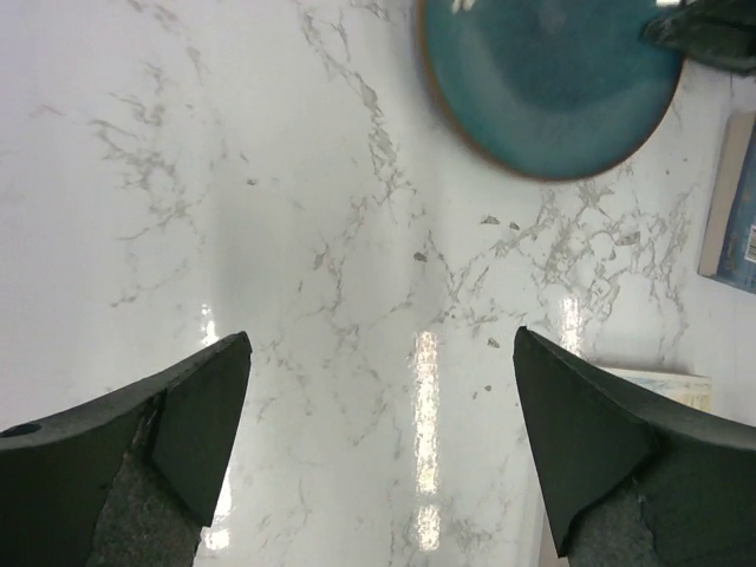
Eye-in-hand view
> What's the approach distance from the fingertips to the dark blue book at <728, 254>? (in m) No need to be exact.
0.18 meters
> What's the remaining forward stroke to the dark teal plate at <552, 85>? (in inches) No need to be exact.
10 inches
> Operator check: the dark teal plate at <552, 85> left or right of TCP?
Right
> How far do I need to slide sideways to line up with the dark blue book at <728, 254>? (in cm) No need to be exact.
Right: 29 centimeters
